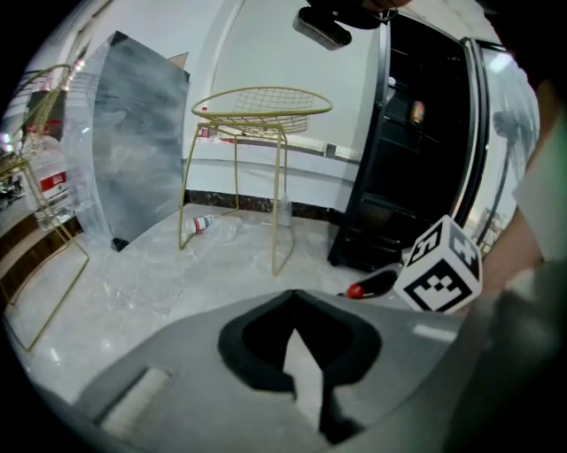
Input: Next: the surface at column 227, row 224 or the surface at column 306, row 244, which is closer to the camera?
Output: The surface at column 227, row 224
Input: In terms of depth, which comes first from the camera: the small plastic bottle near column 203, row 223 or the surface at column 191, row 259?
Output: The surface at column 191, row 259
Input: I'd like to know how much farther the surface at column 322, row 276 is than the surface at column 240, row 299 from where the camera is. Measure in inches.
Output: Approx. 4.9 inches
